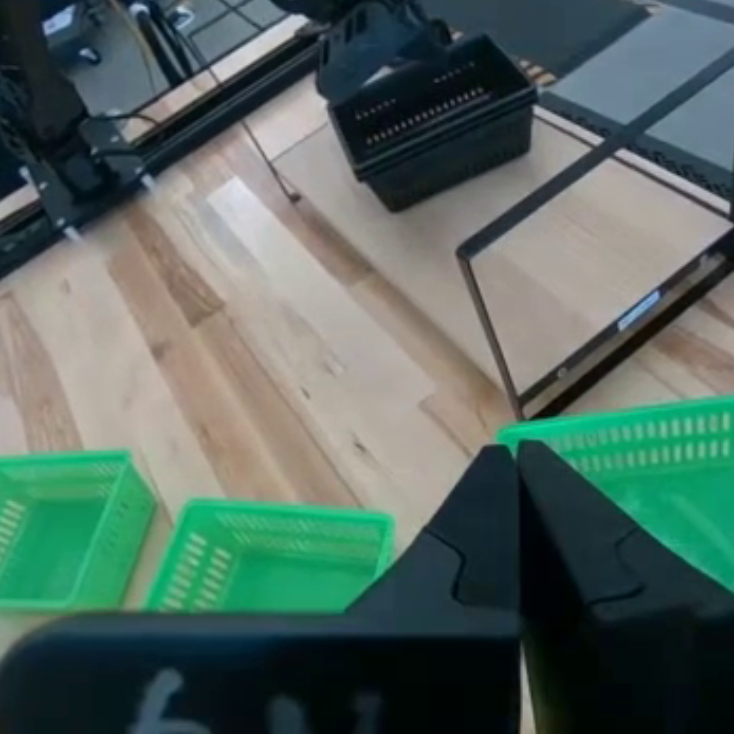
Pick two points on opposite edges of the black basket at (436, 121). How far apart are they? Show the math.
Physical span ≈ 16.0 cm
Edges: (351, 162), (528, 80)
Span in pixels = √((528 − 351)² + (162 − 80)²) = 195 px
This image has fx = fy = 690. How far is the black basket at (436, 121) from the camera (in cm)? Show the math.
Depth = focal length × physical span / span in pixels = 690 × 16.0 / 195 = 56.6 cm
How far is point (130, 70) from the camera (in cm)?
306.4
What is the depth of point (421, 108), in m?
0.607
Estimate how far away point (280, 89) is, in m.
0.877
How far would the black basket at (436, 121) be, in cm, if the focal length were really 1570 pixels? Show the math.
Depth = focal length × physical span / span in pixels = 1570 × 16.0 / 195 = 128.8 cm
